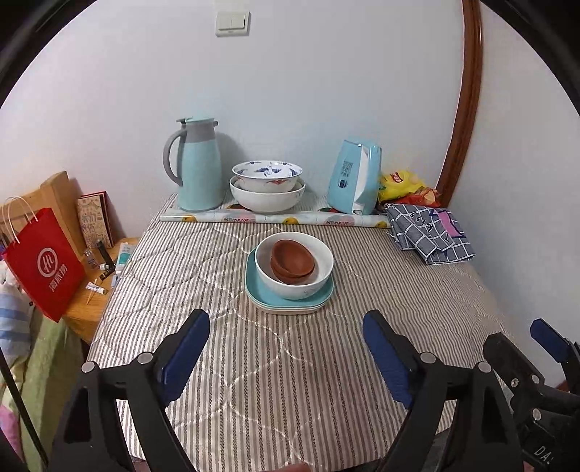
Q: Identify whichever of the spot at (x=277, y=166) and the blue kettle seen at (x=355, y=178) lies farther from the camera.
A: That would be the spot at (x=277, y=166).
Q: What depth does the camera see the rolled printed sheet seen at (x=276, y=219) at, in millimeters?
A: Roughly 529 millimeters from the viewpoint.
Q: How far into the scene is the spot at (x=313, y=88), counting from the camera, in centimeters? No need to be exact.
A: Roughly 50 centimeters.
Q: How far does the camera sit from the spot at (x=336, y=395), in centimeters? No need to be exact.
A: Roughly 25 centimeters.
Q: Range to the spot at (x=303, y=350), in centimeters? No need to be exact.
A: The depth is 30 centimeters.
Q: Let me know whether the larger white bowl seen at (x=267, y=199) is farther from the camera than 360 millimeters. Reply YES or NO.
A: YES
